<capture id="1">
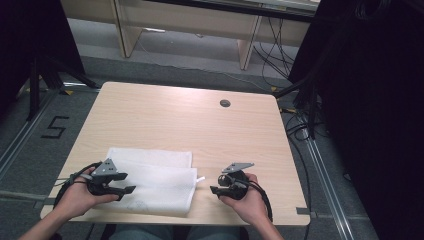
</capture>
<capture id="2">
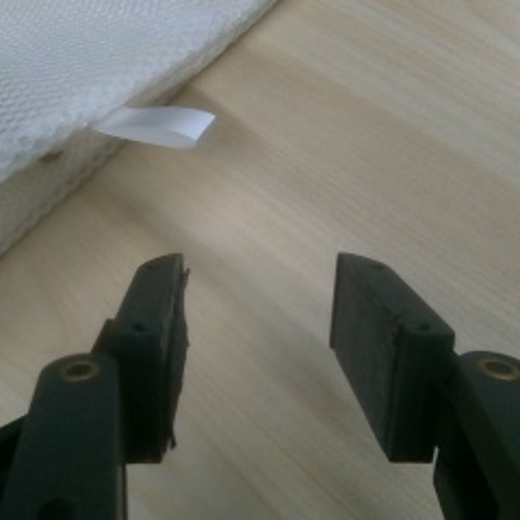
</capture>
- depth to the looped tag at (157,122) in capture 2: 17 centimeters.
